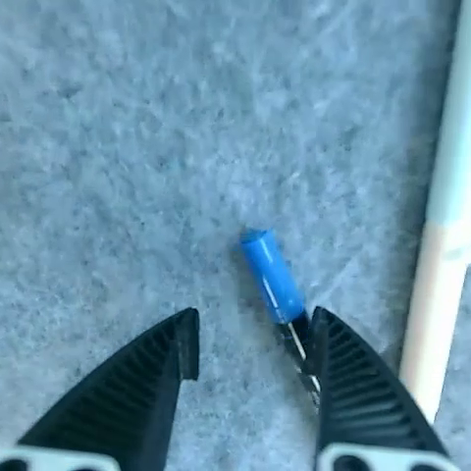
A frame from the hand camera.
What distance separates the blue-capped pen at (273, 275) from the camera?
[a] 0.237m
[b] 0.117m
[b] 0.117m
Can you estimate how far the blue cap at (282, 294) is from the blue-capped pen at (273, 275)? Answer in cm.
0.6cm
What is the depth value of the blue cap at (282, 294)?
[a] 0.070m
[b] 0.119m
[b] 0.119m
